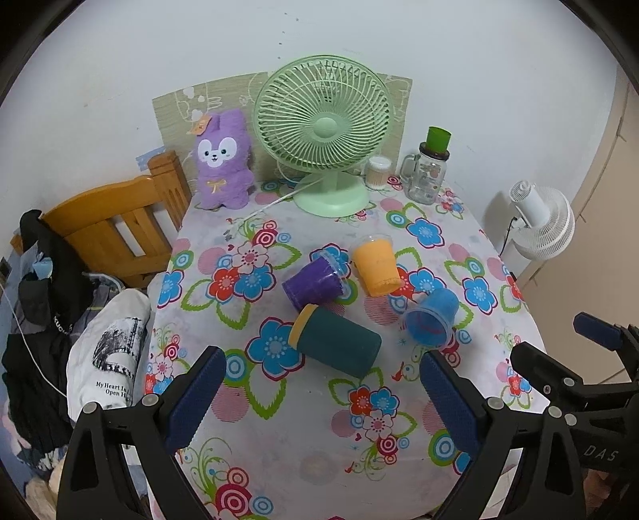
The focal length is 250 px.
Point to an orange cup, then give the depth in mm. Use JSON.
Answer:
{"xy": [378, 266], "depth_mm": 361}

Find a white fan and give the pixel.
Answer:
[543, 224]

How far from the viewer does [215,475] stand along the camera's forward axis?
8.78 inches

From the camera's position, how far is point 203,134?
415 millimetres

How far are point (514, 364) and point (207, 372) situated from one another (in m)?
0.164

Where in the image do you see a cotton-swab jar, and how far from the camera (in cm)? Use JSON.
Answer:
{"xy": [378, 172], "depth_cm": 53.9}

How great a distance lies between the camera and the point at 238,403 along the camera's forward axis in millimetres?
289

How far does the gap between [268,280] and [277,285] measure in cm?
1.9

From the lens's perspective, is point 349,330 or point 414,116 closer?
point 349,330

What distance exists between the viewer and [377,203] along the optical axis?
54.2 cm

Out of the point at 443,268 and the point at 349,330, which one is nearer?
the point at 349,330

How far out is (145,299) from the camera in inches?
21.93

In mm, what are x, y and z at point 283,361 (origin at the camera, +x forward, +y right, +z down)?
(328, -53, 116)

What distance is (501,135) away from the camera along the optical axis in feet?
1.707

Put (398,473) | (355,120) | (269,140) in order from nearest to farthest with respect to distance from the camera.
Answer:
(398,473)
(355,120)
(269,140)

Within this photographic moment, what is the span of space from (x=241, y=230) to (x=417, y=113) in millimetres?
521

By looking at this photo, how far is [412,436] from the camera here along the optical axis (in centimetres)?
26.2

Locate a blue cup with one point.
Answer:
(431, 320)

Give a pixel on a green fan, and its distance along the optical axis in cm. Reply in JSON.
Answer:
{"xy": [324, 132], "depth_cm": 31.7}

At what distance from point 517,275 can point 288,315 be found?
1.594m

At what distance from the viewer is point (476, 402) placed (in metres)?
0.068

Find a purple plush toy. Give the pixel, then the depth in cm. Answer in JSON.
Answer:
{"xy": [224, 160], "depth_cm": 44.2}

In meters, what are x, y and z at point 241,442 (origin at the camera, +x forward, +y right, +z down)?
(0.256, -0.105, 0.214)
